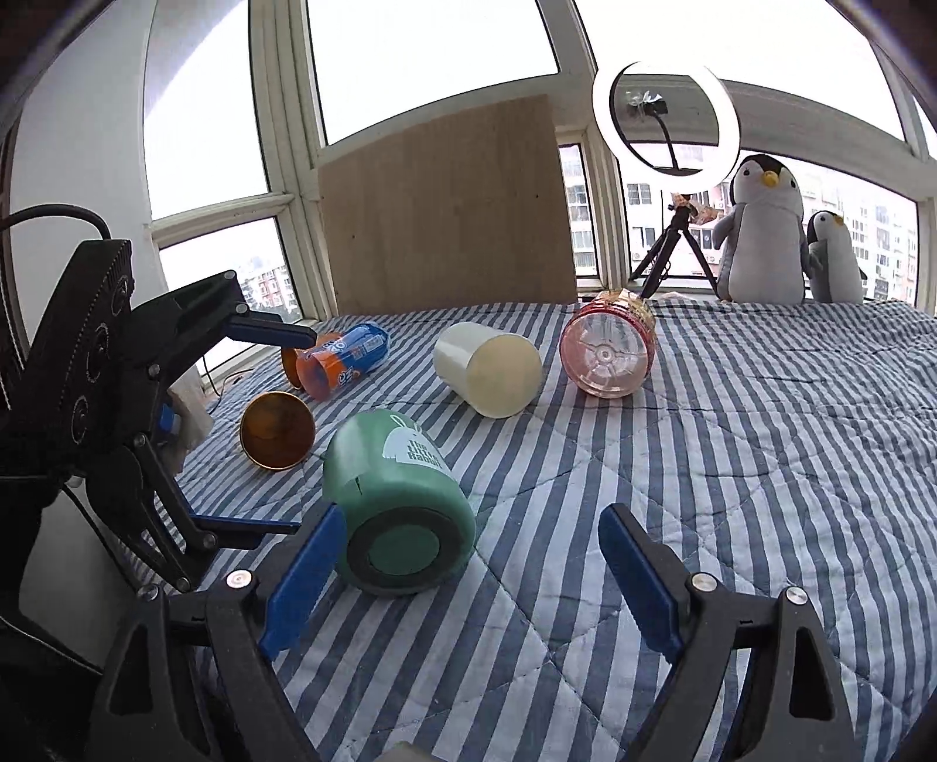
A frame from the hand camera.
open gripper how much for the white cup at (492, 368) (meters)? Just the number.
0.068
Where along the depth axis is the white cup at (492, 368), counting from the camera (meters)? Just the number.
0.290
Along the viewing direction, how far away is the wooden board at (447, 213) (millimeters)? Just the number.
608
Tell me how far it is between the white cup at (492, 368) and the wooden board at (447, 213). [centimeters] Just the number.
46.4
